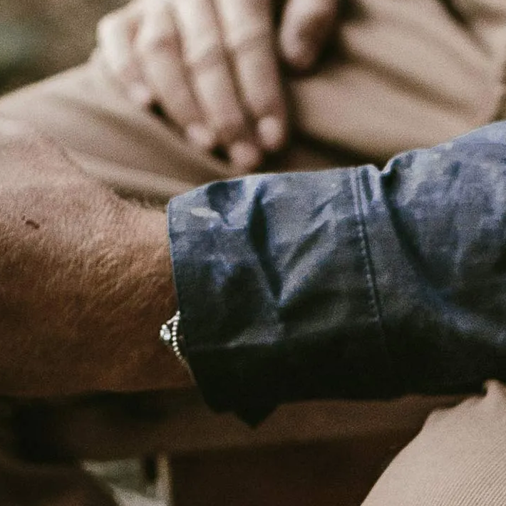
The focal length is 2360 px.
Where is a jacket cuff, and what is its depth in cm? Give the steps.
Position in the image: (281, 291)
Opposite edges: (246, 177), (310, 396)
Span in the image = sqrt((310 - 246)^2 + (396 - 177)^2) = 228 px
Real span: about 12.2 cm
Distance = focal length * real span / span in the image = 2360 * 12.2 / 228 = 126.3 cm
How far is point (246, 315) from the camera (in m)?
1.263
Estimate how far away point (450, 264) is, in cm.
125.8
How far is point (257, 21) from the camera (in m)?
1.542
